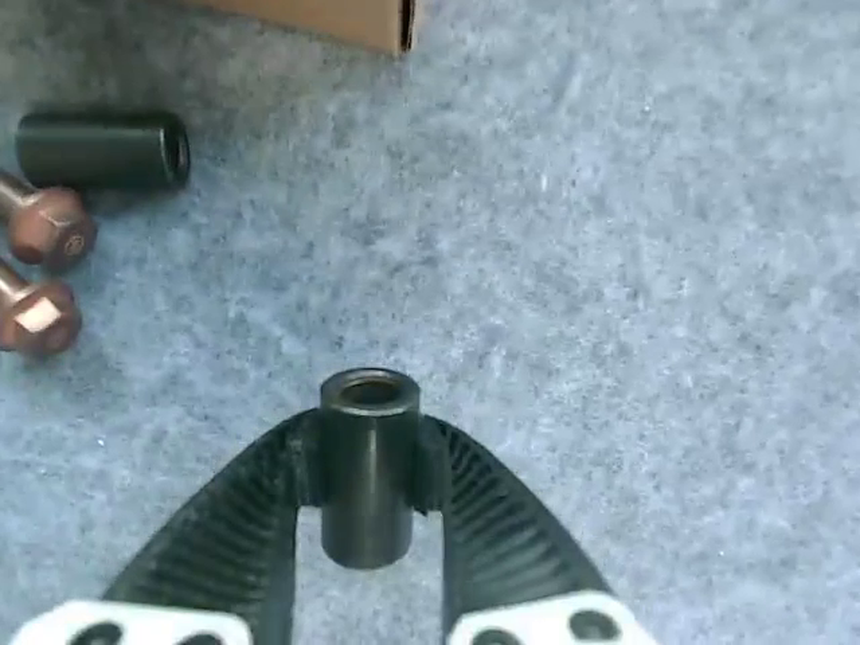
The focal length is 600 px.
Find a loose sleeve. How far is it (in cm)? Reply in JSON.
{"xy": [101, 148], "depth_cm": 14.3}
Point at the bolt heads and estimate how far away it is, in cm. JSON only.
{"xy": [42, 222], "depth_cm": 14.2}
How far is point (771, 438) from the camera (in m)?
0.159
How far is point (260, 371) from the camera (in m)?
0.155
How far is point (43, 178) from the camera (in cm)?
14.5
